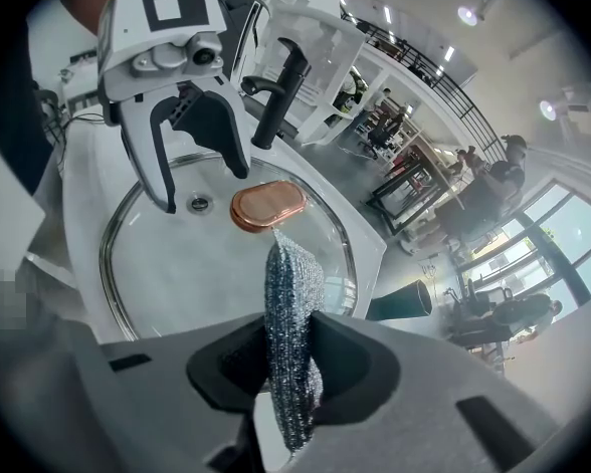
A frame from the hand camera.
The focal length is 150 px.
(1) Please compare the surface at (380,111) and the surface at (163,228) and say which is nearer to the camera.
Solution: the surface at (163,228)
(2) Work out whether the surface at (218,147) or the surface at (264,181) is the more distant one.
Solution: the surface at (264,181)
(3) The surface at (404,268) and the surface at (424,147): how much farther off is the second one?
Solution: approx. 2142 mm
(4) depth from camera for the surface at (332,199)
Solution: approx. 308 mm
